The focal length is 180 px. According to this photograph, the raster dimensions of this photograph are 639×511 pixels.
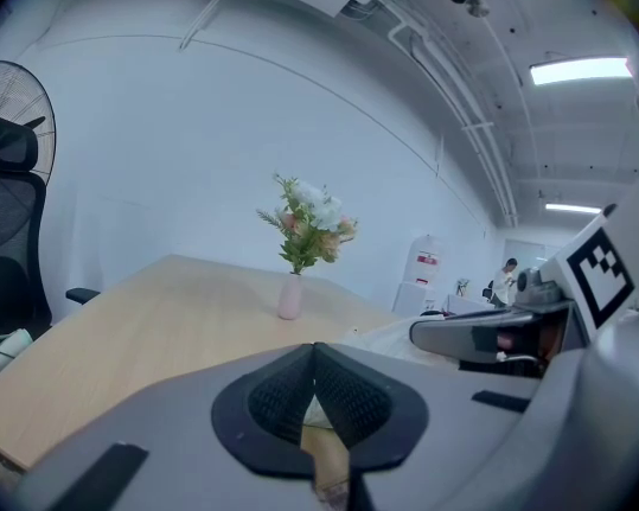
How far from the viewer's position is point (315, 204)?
1.213 feet

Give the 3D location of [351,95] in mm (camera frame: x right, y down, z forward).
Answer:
(265, -1292, 1153)

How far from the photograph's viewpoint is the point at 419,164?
1.621m

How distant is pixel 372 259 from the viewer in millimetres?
1437

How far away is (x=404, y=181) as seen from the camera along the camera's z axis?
1.525 metres

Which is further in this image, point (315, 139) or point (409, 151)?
point (409, 151)

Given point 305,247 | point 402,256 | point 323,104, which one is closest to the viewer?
point 305,247

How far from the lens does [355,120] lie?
3.918 ft

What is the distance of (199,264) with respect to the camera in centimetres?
73.8

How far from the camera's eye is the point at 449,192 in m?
2.002

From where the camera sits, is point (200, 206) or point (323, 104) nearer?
point (200, 206)

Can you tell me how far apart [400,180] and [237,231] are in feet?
4.679

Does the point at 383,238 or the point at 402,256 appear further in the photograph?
the point at 402,256

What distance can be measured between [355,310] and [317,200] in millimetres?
483

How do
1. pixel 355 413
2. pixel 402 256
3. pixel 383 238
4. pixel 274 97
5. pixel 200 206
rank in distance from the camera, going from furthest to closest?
pixel 402 256, pixel 383 238, pixel 274 97, pixel 200 206, pixel 355 413

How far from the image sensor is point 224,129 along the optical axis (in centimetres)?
80.3

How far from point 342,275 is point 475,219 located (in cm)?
309.5

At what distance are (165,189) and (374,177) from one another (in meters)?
1.402

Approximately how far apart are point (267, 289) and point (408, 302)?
1394mm

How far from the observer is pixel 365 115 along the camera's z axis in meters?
1.236

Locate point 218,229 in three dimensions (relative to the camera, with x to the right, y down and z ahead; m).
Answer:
(-0.540, -0.143, 0.877)

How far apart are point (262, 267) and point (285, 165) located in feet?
2.059

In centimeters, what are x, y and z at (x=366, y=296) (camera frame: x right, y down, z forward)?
(40.4, 35.2, 147.1)
